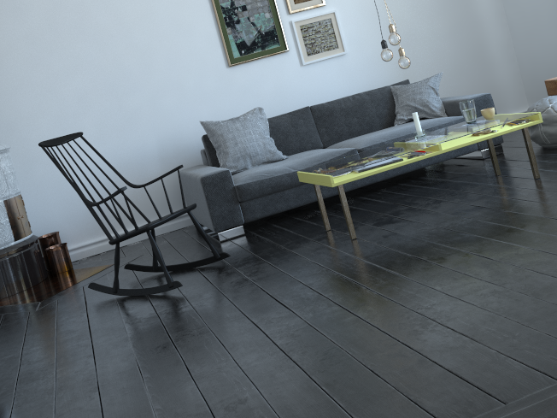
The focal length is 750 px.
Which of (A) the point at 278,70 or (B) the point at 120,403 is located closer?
(B) the point at 120,403

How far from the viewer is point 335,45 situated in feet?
21.8

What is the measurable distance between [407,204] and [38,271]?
2741mm

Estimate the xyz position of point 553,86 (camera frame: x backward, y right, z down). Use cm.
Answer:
(-294, 107, -48)

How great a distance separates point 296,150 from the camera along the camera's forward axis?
20.2ft

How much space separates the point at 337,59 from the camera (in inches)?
262

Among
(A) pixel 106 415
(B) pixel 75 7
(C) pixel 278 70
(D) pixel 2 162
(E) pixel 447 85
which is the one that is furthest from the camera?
(E) pixel 447 85

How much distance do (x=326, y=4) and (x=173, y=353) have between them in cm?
422

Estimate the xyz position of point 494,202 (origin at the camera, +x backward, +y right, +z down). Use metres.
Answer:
(-4.39, 1.23, -0.05)

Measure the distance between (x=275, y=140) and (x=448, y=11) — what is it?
221 centimetres

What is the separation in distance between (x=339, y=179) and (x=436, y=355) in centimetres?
193

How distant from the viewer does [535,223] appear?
374 cm

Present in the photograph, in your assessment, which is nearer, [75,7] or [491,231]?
[491,231]

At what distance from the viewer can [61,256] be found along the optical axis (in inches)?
227

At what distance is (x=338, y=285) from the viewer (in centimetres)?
356

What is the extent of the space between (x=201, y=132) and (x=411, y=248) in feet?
9.68

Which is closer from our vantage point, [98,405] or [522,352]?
[522,352]

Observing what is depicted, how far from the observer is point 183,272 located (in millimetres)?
4706

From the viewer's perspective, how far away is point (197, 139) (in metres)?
6.36

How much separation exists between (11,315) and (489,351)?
10.8 feet

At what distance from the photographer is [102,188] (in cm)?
617

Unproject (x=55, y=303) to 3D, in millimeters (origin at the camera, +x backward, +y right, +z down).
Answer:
(-4762, -1393, 589)

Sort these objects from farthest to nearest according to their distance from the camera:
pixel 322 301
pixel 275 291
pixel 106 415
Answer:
pixel 275 291 > pixel 322 301 > pixel 106 415
